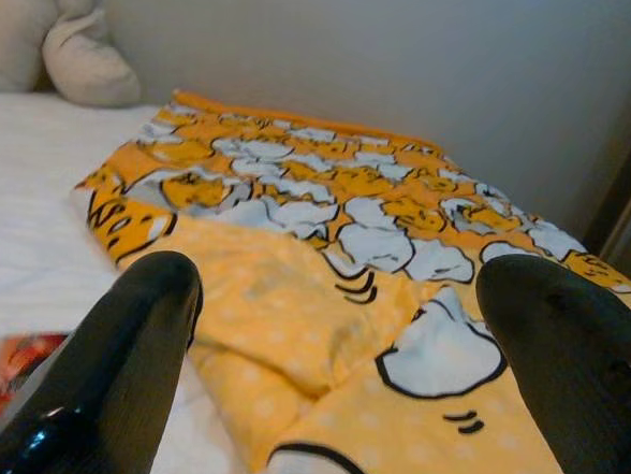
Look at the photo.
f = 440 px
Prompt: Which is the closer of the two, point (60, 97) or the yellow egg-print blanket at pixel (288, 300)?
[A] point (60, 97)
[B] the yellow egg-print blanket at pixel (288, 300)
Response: B

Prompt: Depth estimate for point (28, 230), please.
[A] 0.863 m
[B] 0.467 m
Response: B

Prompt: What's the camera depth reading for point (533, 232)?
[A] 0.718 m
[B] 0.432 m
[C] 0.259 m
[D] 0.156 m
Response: A

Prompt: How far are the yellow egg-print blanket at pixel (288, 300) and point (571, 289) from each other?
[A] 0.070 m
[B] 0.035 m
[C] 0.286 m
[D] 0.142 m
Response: C

